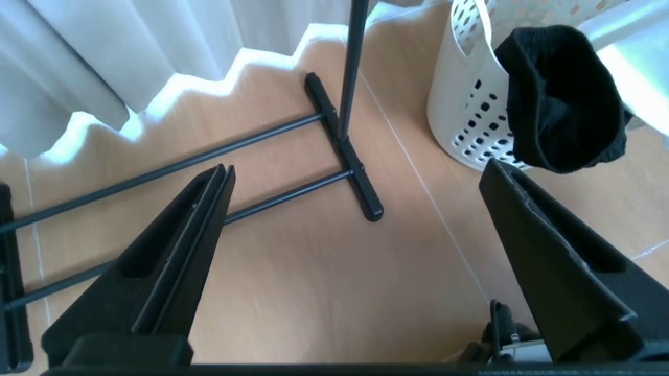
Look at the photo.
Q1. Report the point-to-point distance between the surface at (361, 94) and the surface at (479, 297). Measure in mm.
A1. Approx. 548 millimeters

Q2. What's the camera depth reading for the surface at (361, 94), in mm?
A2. Approx. 878 millimeters

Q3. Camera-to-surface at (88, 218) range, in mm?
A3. Approx. 742 millimeters

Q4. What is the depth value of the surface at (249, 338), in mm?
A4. Approx. 668 millimeters

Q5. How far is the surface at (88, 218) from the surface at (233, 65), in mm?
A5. Approx. 497 millimeters

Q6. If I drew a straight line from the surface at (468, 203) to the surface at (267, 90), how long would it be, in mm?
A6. Approx. 564 millimeters

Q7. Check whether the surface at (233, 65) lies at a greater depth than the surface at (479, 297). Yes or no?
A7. Yes

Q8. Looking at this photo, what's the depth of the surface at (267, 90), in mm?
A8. Approx. 873 millimeters

